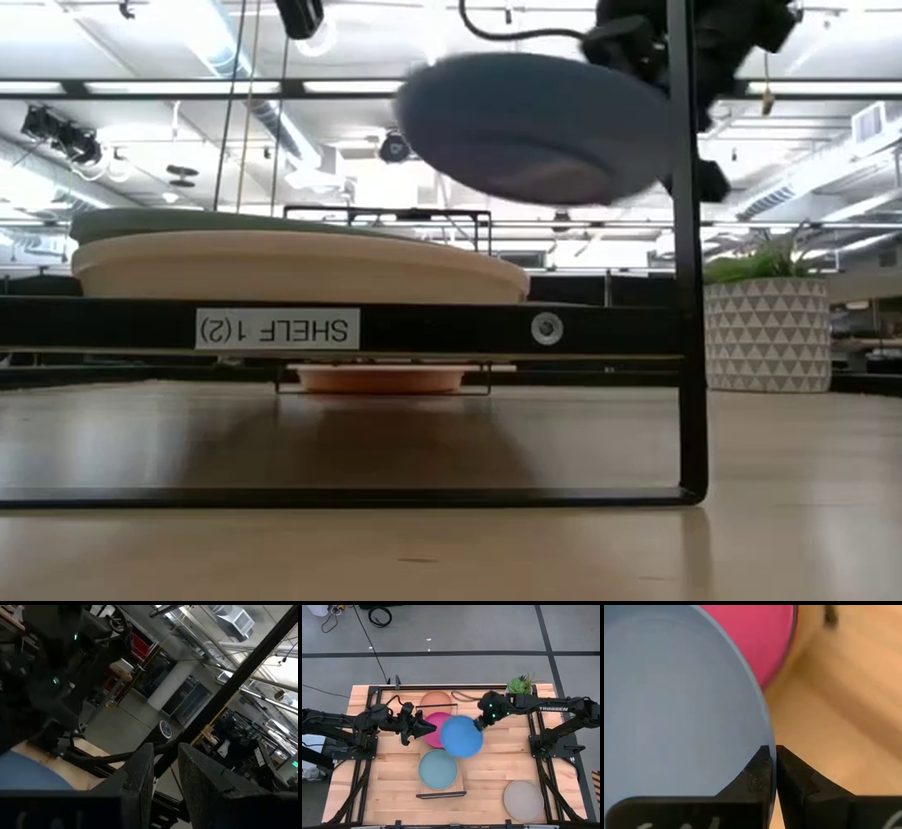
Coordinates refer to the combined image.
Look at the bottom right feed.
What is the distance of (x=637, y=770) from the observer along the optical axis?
157 millimetres

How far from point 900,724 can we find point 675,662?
8.79 inches

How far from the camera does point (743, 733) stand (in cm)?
11.8

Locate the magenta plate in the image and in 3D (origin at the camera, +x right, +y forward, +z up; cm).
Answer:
[756, 635], at (0.4, 20.8, 8.3)

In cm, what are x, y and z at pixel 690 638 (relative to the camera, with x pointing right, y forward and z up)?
(-3.8, 12.4, 4.8)

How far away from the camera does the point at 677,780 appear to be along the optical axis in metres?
0.145

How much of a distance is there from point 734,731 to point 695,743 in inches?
1.30

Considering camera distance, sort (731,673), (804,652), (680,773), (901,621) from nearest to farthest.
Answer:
(731,673) < (680,773) < (901,621) < (804,652)

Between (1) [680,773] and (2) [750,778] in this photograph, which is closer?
(2) [750,778]

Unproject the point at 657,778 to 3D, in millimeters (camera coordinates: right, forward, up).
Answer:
(-71, 151, -45)

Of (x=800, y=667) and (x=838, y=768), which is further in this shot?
(x=800, y=667)

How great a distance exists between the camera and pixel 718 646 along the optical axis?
11.7 centimetres

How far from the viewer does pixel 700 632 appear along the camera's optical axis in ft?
0.392

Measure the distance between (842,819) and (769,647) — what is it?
0.599ft

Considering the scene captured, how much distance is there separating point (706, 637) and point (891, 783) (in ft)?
0.749

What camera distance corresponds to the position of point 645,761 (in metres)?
0.154

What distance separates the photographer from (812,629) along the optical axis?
25.7cm

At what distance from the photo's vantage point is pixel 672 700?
0.139 m
